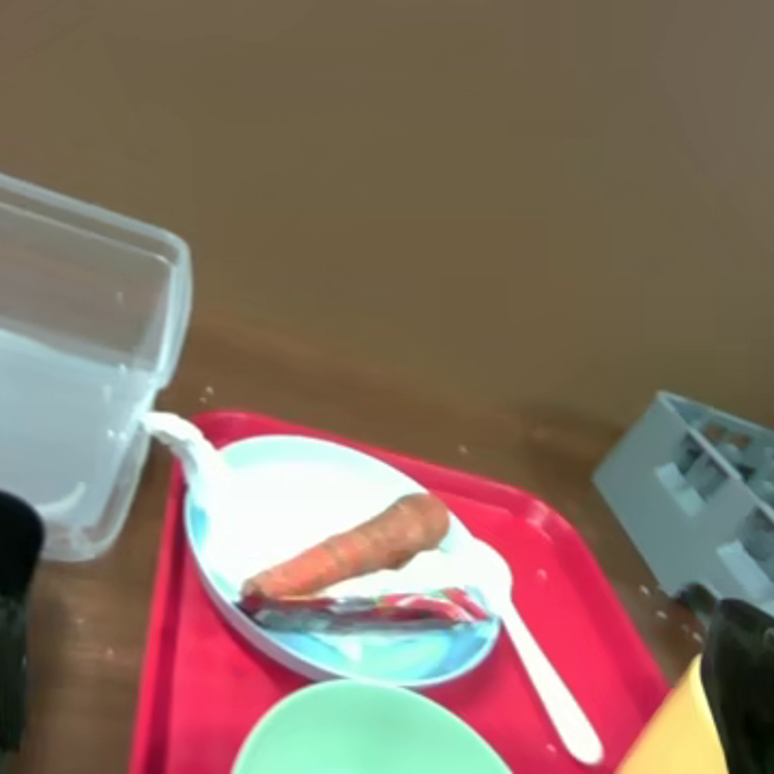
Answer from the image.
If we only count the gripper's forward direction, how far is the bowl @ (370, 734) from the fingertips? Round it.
12 cm from the fingertips.
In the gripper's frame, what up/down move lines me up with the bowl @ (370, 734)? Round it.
The gripper should go 17 cm down.
